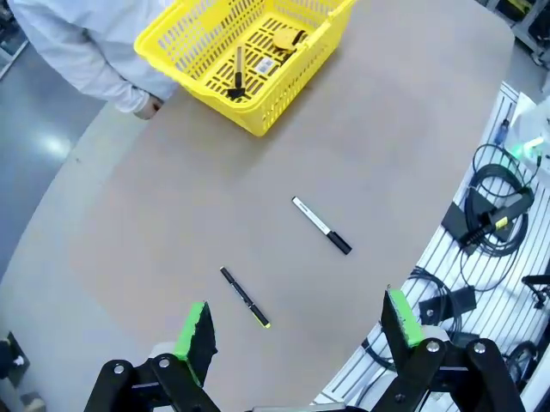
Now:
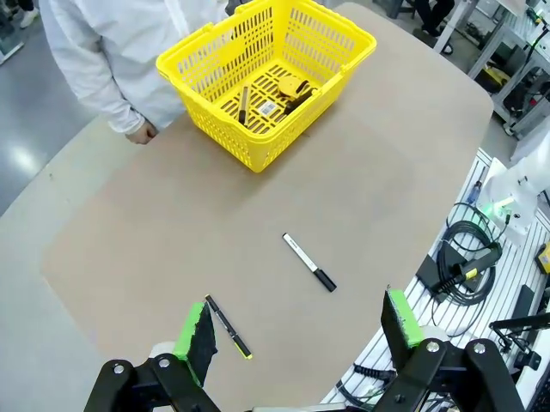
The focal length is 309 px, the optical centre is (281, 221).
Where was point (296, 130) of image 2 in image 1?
[294, 86]
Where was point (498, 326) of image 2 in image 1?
[530, 281]
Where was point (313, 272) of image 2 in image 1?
[326, 235]
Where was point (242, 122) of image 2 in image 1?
[239, 85]
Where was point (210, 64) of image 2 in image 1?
[195, 33]
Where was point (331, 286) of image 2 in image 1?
[346, 248]
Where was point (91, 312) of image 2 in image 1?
[116, 295]
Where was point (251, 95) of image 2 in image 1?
[246, 55]
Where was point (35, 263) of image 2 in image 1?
[74, 246]
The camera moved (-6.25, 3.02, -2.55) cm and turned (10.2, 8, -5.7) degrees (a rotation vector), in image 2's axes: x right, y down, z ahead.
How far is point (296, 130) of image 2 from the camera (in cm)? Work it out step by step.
Same point in image 1: (294, 86)
Lens distortion: too large to triangulate
Depth by eye ~ 58.0 cm
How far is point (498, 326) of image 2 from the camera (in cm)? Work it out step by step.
Same point in image 1: (530, 281)
Lens distortion: too large to triangulate
Depth by eye ~ 59.9 cm
